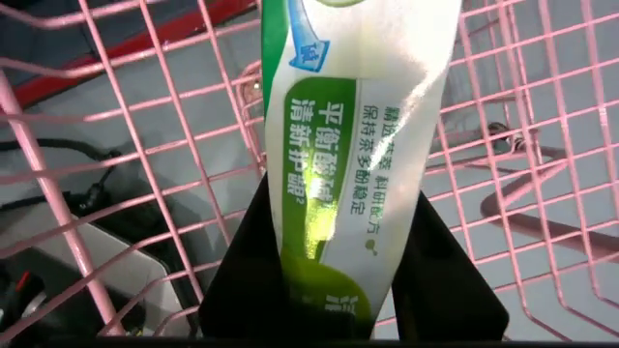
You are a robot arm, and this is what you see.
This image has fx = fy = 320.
what depth is the point at (x=161, y=18) at
Answer in mm.
636 mm, roughly.
The point at (x=448, y=217) — depth in mm?
Roughly 762 mm.
Can you tell how far the point at (x=586, y=288) is from the camera in mm?
About 803 mm.
Give me the range from the camera to the point at (x=185, y=294). Answer in mm.
Its depth is about 595 mm.
Judging from the image, how far is the point at (x=586, y=288) from the point at (x=122, y=234) in mm?
Just about 1091 mm.
